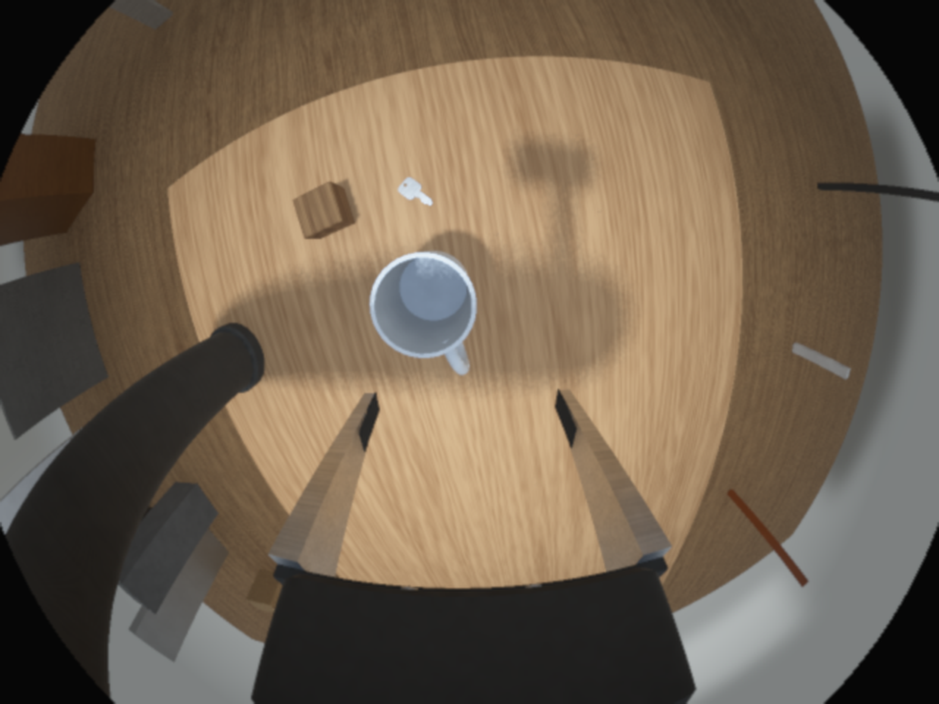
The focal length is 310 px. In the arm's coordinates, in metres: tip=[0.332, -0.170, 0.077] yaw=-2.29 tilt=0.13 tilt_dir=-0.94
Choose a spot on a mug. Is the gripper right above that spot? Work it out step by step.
Mug: at (426, 307)
Going straight down, the gripper lands at: (461, 331)
Error right in the image ≈ -0.036 m
Error up in the image ≈ 0.029 m
Image right, in the arm's axes = (cos(yaw), sin(yaw)) = (cos(-2.29), sin(-2.29)) = (-0.659, -0.752)
Image up, in the arm's axes = (-sin(yaw), cos(yaw)) = (0.752, -0.659)
Move = error right × image right + error up × image up = -0.036 × (-0.659, -0.752) + 0.029 × (0.752, -0.659) = (0.046, 0.008) m
Goal = tip + move = (0.332, -0.170) + (0.046, 0.008) = (0.378, -0.162) m
Distance to move = √(0.046² + 0.008²) = 0.047 m
Lined up (within 0.02 m)? 0.047 ≥ 0.02, so no
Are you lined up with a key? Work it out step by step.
Key: at (413, 191)
Going straight down, the gripper lands at: (461, 331)
Error right in the image ≈ -0.045 m
Error up in the image ≈ 0.148 m
Image right, in the arm's axes = (cos(yaw), sin(yaw)) = (cos(-2.29), sin(-2.29)) = (-0.659, -0.752)
Image up, in the arm's axes = (-sin(yaw), cos(yaw)) = (0.752, -0.659)
Move = error right × image right + error up × image up = -0.045 × (-0.659, -0.752) + 0.148 × (0.752, -0.659) = (0.141, -0.064) m
Goal = tip + move = (0.332, -0.170) + (0.141, -0.064) = (0.473, -0.234) m
Distance to move = √(0.141² + (-0.064)²) = 0.155 m
Lined up (within 0.02 m)? 0.155 ≥ 0.02, so no
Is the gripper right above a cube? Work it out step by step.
Cube: at (323, 211)
Going straight down, the gripper lands at: (461, 331)
Error right in the image ≈ -0.125 m
Error up in the image ≈ 0.131 m
Image right, in the arm's axes = (cos(yaw), sin(yaw)) = (cos(-2.29), sin(-2.29)) = (-0.659, -0.752)
Image up, in the arm's axes = (-sin(yaw), cos(yaw)) = (0.752, -0.659)
Move = error right × image right + error up × image up = -0.125 × (-0.659, -0.752) + 0.131 × (0.752, -0.659) = (0.181, 0.008) m
Goal = tip + move = (0.332, -0.170) + (0.181, 0.008) = (0.513, -0.162) m
Distance to move = √(0.181² + 0.008²) = 0.181 m
Lined up (within 0.02 m)? 0.181 ≥ 0.02, so no
